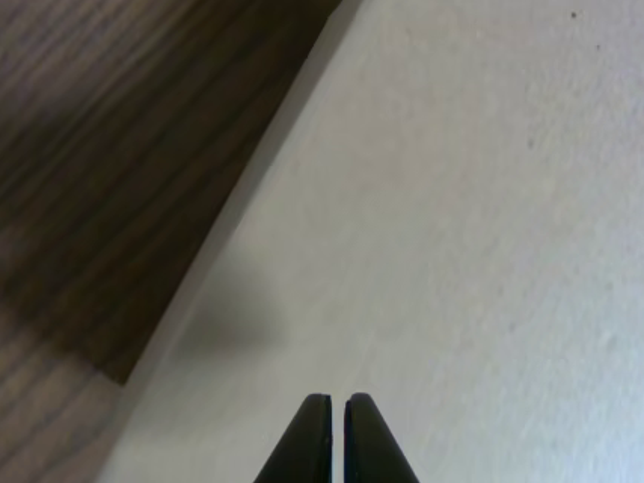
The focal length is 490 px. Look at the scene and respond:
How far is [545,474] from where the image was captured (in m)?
0.121

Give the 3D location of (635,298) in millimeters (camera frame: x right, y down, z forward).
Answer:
(81, 15, 123)

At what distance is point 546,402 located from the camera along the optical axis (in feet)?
0.401

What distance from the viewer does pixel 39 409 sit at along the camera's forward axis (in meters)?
0.202

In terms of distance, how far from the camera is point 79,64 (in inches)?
7.98

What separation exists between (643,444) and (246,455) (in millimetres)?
100

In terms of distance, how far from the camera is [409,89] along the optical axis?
0.411 ft

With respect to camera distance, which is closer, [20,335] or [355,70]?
[355,70]

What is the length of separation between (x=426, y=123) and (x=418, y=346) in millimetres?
57

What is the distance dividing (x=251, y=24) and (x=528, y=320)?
177 millimetres

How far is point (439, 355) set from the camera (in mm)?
123

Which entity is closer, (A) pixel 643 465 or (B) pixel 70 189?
(A) pixel 643 465

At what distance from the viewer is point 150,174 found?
0.696ft

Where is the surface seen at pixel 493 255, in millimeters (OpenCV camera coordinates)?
(44, 4, 124)

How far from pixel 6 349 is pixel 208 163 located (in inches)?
4.37

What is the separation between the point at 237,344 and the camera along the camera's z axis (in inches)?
4.70

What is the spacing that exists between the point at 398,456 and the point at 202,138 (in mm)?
181

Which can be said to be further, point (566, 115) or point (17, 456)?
point (17, 456)

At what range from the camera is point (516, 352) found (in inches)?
4.85

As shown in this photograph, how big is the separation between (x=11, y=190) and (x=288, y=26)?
0.454ft

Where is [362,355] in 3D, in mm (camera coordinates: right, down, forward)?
(10, 29, 123)
